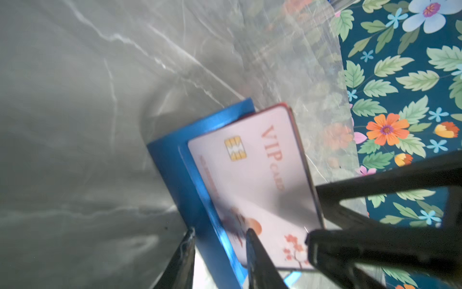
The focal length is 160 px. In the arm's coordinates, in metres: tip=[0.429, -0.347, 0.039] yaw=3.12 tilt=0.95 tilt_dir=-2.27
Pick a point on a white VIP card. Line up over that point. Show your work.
White VIP card: pixel (252, 167)
Spot straight below the gripper: (224, 236)
Gap right in the picture: about -0.006 m (measured parallel to the ground, though from here the point appears right of the landing spot)
Gap up in the picture: about 0.035 m
Picture right, in the arm's axes = (cos(yaw), sin(yaw)) = (cos(3.12), sin(3.12)) = (-1.000, 0.022)
Picture up, in the arm's axes = (-sin(yaw), cos(yaw)) = (-0.022, -1.000)
Move = gap right * picture right + gap up * picture up = -0.006 * (-1.000, 0.022) + 0.035 * (-0.022, -1.000) = (0.005, -0.035) m
Goal = tip + move = (0.429, -0.347) + (0.005, -0.035) = (0.434, -0.382) m
Length of the move = sqrt(0.005^2 + (-0.035)^2) = 0.035 m
Lined up before moving (within 0.02 m)? 0.035 >= 0.02, so no
